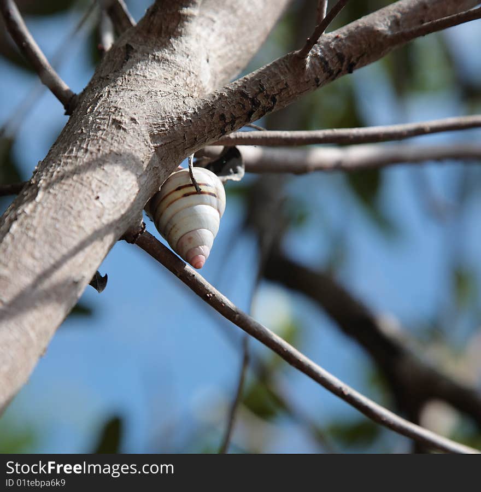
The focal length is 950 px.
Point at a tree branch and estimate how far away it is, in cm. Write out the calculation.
Position in the image: (287, 349)
Opposite edges: (125, 237), (475, 450)
Apparent size = √((475 − 125)² + (450 − 237)²) = 410 px
Physical size ≈ 18.6 cm
Depth = focal length × physical size / apparent size = 950 × 18.6 / 410 = 43.1 cm
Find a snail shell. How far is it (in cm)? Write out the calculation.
Position in the image: (189, 213)
Opposite edges: (188, 262), (194, 167)
Apparent size = √((194 − 188)² + (262 − 167)²) = 95 px
Physical size ≈ 4.4 cm
Depth = focal length × physical size / apparent size = 950 × 4.4 / 95 = 44.0 cm
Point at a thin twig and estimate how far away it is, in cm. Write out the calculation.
Position in the image: (236, 398)
Opposite edges: (224, 454), (248, 335)
Apparent size = √((248 − 224)² + (454 − 335)²) = 121 px
Physical size ≈ 6.9 cm
Depth = focal length × physical size / apparent size = 950 × 6.9 / 121 = 54.2 cm
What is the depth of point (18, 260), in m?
0.358
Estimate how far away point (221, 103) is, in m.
0.413
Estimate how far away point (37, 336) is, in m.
0.354
